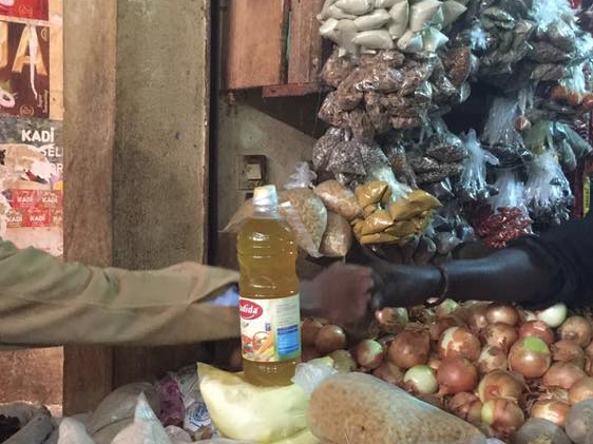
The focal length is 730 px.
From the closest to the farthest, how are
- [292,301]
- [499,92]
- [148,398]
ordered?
1. [292,301]
2. [148,398]
3. [499,92]

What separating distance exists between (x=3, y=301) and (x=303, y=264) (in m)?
1.23

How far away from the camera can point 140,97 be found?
3.08 metres

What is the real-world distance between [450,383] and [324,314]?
1.17 m

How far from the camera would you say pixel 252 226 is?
205 centimetres

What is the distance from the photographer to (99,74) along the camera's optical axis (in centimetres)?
300

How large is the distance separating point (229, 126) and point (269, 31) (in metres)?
0.48

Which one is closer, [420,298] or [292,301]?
[292,301]

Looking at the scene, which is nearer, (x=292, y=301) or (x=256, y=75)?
(x=292, y=301)

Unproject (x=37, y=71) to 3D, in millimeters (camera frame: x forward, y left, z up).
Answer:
(3146, 1141, 665)

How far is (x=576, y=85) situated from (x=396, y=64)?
43.8 inches

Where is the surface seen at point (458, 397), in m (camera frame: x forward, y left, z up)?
(2.87, -0.63, -0.68)

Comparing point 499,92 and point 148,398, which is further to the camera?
point 499,92

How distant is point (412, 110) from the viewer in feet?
9.26

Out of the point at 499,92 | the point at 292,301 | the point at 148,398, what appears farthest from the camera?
the point at 499,92

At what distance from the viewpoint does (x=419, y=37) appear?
9.24ft

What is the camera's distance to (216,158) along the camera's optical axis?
3.38 metres

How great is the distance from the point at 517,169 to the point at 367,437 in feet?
7.71

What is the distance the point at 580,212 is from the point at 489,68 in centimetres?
110

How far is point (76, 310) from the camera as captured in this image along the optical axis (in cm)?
150

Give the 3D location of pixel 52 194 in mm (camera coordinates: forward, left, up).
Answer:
(3198, 1098, 124)

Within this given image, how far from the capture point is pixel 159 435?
1684mm

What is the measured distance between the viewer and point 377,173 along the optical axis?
9.43 ft
